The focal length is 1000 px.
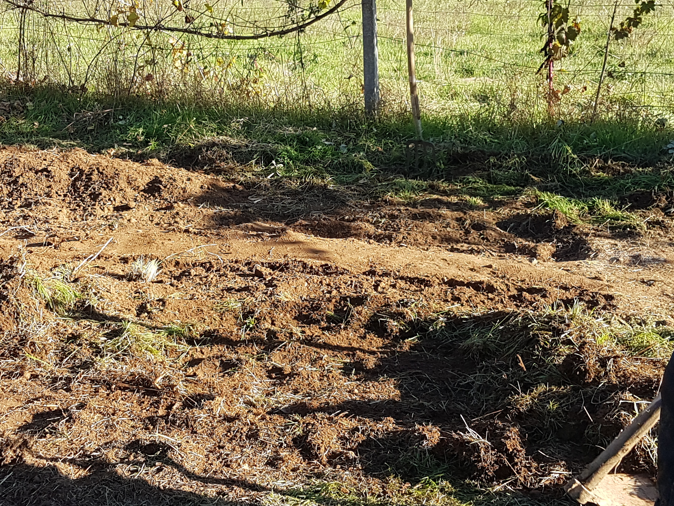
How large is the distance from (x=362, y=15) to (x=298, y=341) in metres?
4.47

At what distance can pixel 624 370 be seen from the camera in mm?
3751

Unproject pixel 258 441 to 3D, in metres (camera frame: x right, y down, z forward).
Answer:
(-0.28, 0.65, 3.56)

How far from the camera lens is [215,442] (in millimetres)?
3540

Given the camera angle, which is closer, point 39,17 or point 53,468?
point 53,468

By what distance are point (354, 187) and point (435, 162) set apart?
2.11 ft

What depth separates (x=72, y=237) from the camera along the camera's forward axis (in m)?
5.45

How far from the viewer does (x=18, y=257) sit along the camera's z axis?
470cm

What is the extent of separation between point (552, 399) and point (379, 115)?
4050 mm

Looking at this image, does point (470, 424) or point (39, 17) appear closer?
point (470, 424)

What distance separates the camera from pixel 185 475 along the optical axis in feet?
10.9

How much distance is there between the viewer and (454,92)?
8.56 meters

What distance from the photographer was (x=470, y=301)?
4.52m

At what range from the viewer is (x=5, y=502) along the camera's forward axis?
3145 millimetres

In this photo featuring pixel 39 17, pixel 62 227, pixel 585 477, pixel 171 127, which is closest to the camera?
pixel 585 477

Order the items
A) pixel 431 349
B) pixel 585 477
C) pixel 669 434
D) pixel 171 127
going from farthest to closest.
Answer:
1. pixel 171 127
2. pixel 431 349
3. pixel 585 477
4. pixel 669 434

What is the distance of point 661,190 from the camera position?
240 inches

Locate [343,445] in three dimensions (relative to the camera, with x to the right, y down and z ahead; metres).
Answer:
(0.02, 0.67, 3.55)

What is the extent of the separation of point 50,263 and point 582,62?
6814 mm

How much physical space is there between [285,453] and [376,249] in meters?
1.90

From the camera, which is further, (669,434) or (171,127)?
(171,127)

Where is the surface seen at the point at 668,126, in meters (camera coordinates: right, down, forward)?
(2.36, -0.90, 7.14)

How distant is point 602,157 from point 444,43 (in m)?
4.41
